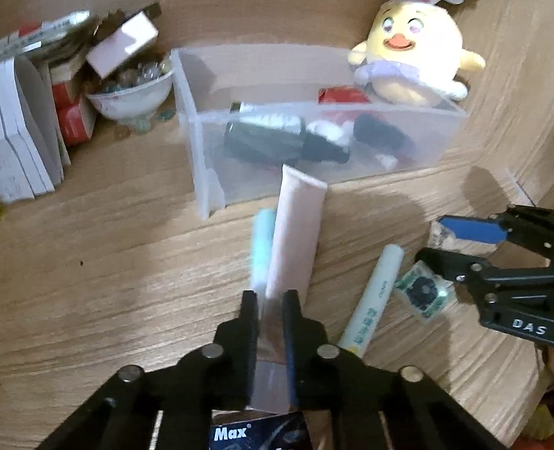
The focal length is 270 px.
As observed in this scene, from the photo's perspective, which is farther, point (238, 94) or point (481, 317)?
point (238, 94)

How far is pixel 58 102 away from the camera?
17.1 centimetres

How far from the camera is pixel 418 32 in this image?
0.255 meters

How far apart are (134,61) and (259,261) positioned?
0.252m

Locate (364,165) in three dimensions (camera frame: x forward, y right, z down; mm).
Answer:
(215, 73, -50)

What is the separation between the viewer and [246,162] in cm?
16.3

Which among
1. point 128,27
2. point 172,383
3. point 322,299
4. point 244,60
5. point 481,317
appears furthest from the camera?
point 244,60

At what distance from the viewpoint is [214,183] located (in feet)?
0.547

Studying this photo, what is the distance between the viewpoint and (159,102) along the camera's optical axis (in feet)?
0.808

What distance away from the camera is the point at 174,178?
20.8cm

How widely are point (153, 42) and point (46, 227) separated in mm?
229

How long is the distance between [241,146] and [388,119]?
11.1 centimetres

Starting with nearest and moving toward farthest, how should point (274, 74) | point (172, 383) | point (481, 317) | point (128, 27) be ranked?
point (172, 383), point (481, 317), point (128, 27), point (274, 74)

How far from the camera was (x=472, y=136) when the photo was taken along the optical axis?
341mm

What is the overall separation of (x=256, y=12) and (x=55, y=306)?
0.389 meters

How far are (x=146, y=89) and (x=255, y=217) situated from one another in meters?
0.169

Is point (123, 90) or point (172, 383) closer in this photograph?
point (172, 383)

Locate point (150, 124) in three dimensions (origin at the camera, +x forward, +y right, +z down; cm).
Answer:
(25.0, -13.3, -10.7)

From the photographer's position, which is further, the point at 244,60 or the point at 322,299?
the point at 244,60

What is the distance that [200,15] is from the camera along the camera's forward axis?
255mm

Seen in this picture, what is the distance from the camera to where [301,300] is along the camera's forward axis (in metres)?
0.139

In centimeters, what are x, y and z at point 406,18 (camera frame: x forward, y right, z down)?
(25.7, 17.8, -28.2)
